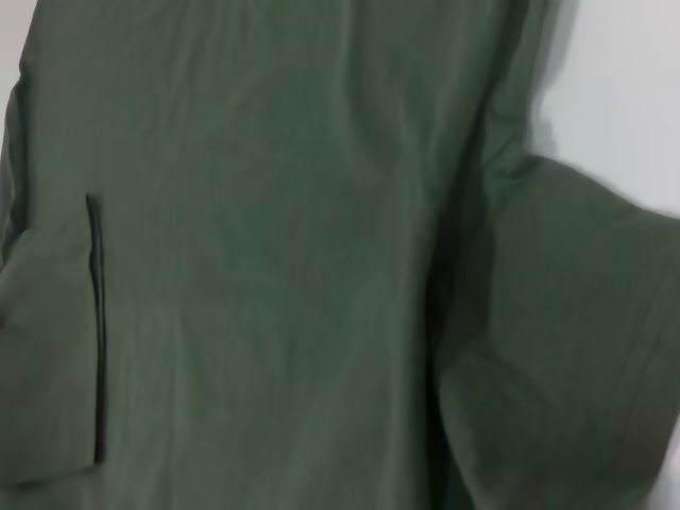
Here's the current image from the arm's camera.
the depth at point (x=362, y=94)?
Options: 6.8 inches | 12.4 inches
12.4 inches
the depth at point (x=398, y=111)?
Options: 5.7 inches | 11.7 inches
11.7 inches
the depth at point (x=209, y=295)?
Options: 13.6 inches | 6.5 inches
13.6 inches
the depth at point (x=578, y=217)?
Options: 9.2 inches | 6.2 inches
9.2 inches
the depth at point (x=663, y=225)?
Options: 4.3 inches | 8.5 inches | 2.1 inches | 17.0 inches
8.5 inches
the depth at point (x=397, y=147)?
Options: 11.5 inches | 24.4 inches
11.5 inches
